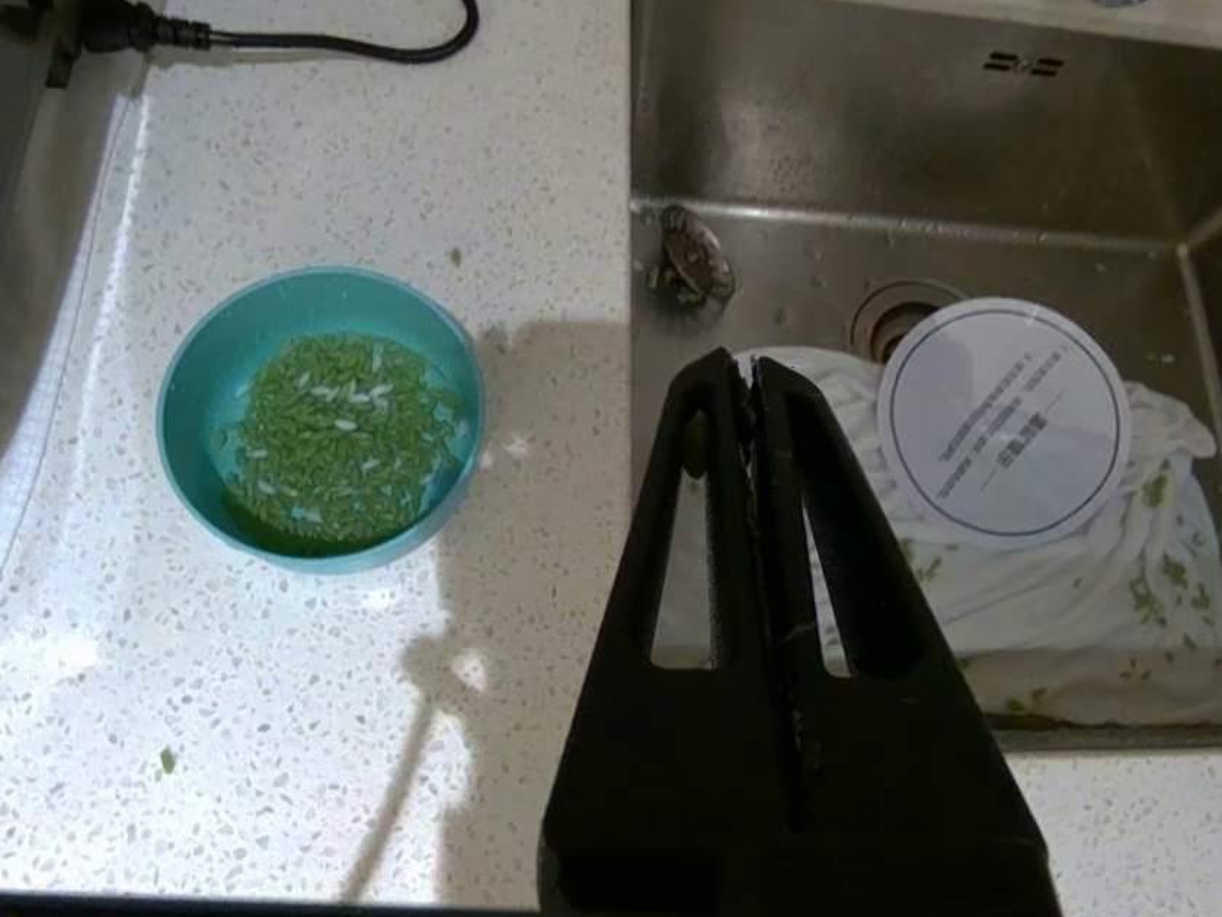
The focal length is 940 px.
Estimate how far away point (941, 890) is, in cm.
6.5
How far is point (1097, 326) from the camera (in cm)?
71.7
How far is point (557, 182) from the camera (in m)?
0.440
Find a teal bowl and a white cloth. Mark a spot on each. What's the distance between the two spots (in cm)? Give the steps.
Teal bowl: pixel (319, 300), depth: about 36.7 cm
White cloth: pixel (1081, 617), depth: about 64.1 cm
Offset across the image: about 46.3 cm
Depth offset = 64.1 - 36.7 = 27.4 cm
Straight-line distance = sqrt(offset across the image^2 + depth offset^2) = sqrt(46.3^2 + 27.4^2) = 53.8 cm
